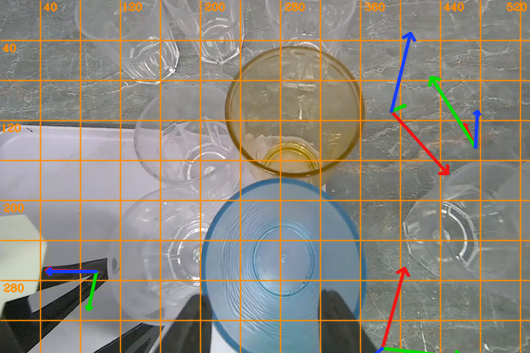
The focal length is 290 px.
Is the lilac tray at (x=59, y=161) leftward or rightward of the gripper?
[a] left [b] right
a
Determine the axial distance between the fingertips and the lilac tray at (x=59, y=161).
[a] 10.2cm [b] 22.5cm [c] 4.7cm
b
